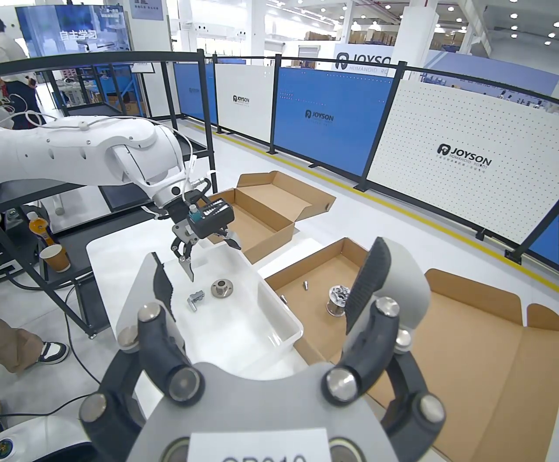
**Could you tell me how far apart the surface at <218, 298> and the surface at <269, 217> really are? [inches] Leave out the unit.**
12.9

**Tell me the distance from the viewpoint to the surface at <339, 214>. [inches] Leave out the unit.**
68.8

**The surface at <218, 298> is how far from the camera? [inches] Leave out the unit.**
19.6

